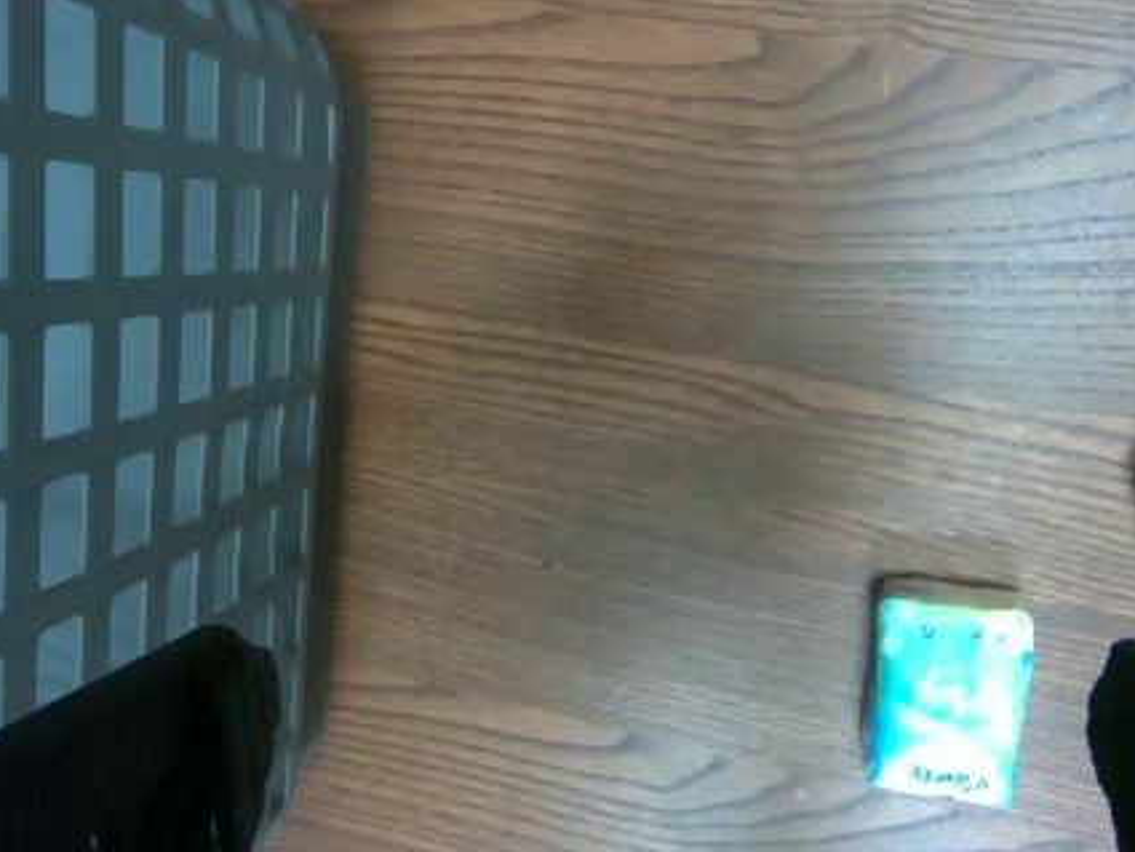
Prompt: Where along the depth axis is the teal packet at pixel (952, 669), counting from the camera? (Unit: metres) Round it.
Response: Looks like 0.31 metres.

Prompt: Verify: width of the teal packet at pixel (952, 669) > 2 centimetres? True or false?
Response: true

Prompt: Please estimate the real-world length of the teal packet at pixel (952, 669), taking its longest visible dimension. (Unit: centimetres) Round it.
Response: Best guess, 8 centimetres.

